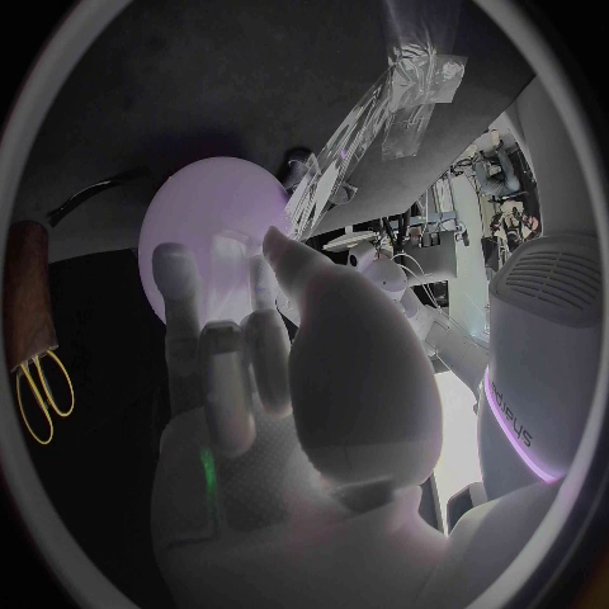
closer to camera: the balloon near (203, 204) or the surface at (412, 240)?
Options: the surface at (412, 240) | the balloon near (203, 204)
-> the balloon near (203, 204)
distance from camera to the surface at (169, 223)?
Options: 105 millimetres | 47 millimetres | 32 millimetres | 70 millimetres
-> 105 millimetres
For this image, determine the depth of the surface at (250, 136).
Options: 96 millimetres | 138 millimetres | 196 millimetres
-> 138 millimetres
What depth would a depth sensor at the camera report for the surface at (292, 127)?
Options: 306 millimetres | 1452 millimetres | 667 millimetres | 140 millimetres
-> 140 millimetres
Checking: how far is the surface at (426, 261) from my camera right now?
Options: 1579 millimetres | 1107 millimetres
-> 1107 millimetres
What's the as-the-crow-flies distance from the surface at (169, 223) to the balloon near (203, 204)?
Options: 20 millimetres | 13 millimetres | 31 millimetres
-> 31 millimetres
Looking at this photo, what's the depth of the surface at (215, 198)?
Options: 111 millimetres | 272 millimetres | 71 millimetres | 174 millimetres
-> 111 millimetres
